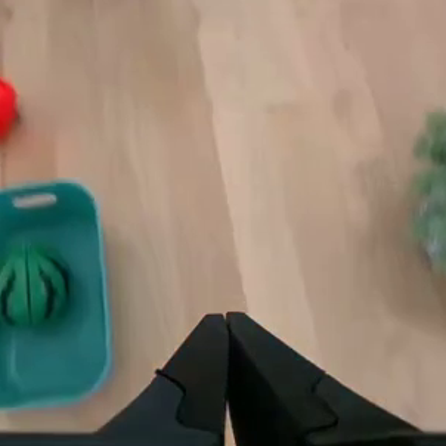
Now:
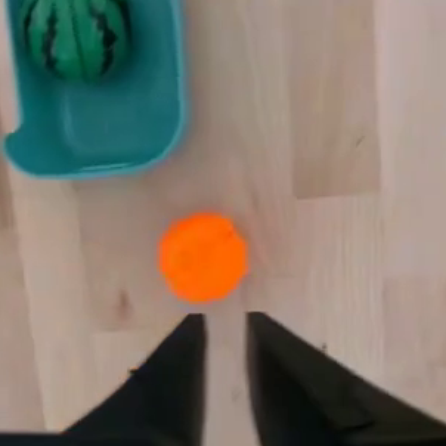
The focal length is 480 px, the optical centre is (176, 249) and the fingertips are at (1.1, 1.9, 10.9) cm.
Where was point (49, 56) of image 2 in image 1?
[5, 306]
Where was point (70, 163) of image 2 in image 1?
[13, 397]
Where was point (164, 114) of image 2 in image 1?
[94, 352]
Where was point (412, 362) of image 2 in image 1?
out of view
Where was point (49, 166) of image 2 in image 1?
out of view
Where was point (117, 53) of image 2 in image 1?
[57, 305]
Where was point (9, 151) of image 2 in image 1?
out of view
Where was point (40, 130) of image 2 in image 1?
out of view
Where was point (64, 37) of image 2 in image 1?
[18, 293]
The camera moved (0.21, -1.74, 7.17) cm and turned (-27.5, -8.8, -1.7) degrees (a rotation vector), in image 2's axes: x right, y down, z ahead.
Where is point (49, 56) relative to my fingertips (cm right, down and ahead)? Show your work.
Same point in image 1: (5, 306)
Lens distortion: small
Corrected for the turn = (5, 306) rotated by (27.5, 8.8, 1.7) degrees = (80, 65)
Parallax in x = 80 - 49 = 31 px
Pixels from centre = 80 - 176 = -96 px
Depth = (focal length * move right - pixels from centre * move ahead) / parallax = (480 * 0.21 - (-96) * 7.17) / 31 = (100.8 - (-688.32)) / 31 = 789.12 / 31 = 25.5 cm
Right of the camera = (x - centre x) * depth / focal length = (49 - 176) * 25.5 / 480 = -6.7 cm
Down from the camera = (y - centre y) * depth / focal length = (56 - 249) * 25.5 / 480 = -10.3 cm
Offset = (right, down, depth) - fingertips = (-6.7, -10.3, 25.5) - (1.1, 1.9, 10.9) = (-7.8, -12.2, 14.6) cm
Between the fingers? no
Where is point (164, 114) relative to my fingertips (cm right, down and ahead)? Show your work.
Same point in image 1: (94, 352)
Lens distortion: small
Corrected for the turn = (94, 352) rotated by (27.5, 8.8, 1.7) degrees = (170, 115)
Parallax in x = 170 - 164 = 6 px, too small to triangulate
Depth by eye: about 28.5 cm
Right of the camera = (x - centre x) * depth / focal length = (164 - 176) * 28.5 / 480 = -0.7 cm
Down from the camera = (y - centre y) * depth / focal length = (114 - 249) * 28.5 / 480 = -8.0 cm
Offset = (right, down, depth) - fingertips = (-0.7, -8.0, 28.5) - (1.1, 1.9, 10.9) = (-1.8, -9.9, 17.6) cm
Between the fingers? no
